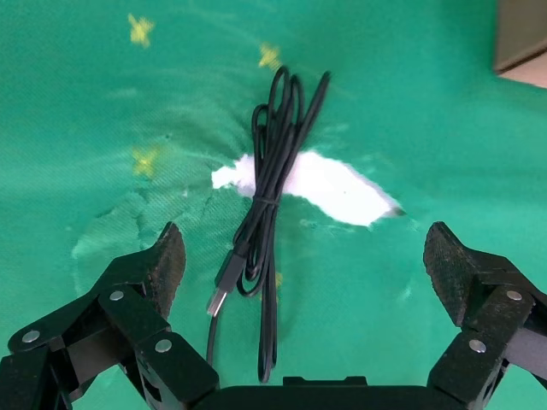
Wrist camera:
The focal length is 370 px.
Q1. Is the separation between the spot at (232, 273) and the camera under 10 cm? Yes or no?
A1. No

Q2. From this vantage point, how far off is the spot at (317, 90)? A rough figure will do.
A2. Roughly 17 cm

Q3. depth of the spot at (199, 139)
A rough figure will do.
A3. Roughly 17 cm

Q4. Taking 8.9 cm as the threshold, is the spot at (280, 79) beyond it from the camera? Yes or no?
A4. Yes

Q5. what depth is the spot at (182, 166) at
A rough figure will do.
A5. Roughly 16 cm

Q6. What distance separates the spot at (361, 156) from the camera? A rough figure will do.
A6. Roughly 18 cm

Q7. What distance is the spot at (250, 111) from the camera at? A rough figure will do.
A7. Roughly 17 cm

